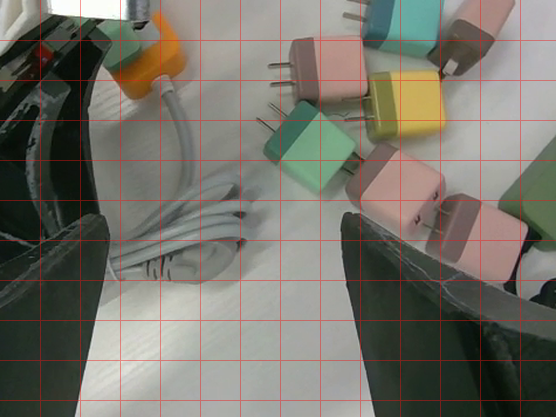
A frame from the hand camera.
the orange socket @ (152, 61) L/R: left
